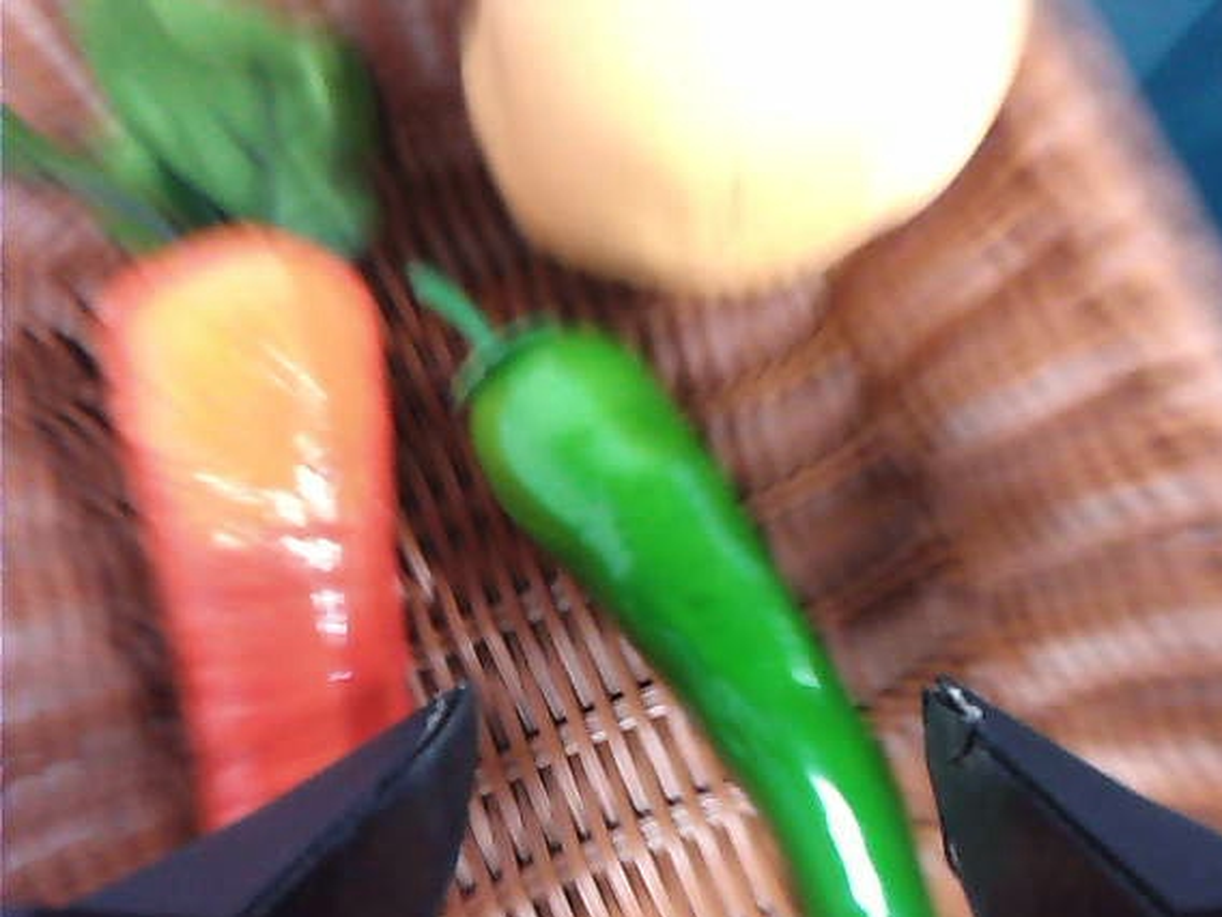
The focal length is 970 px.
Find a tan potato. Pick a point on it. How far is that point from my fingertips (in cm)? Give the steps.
Where the fingertips would meet: at (704, 715), depth ~ 13.3 cm
Tan potato: at (741, 117), depth ~ 14.0 cm
Forward = object depth - fingertip depth = 14.0 - 13.3 = 0.7 cm
Right of the fingertips ~ 0.5 cm
Down from the fingertips ~ -8.4 cm
Total distance = sqrt(forward**2 + right**2 + down**2) = sqrt(0.7**2 + 0.5**2 + (-8.4)**2) = 8.4 cm
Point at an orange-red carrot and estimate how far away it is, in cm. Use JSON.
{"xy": [254, 506], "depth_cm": 15.3}
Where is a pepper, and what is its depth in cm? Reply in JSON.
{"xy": [683, 614], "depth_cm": 15.8}
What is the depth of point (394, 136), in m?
0.186
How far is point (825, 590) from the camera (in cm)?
18.7
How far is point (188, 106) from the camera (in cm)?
16.3
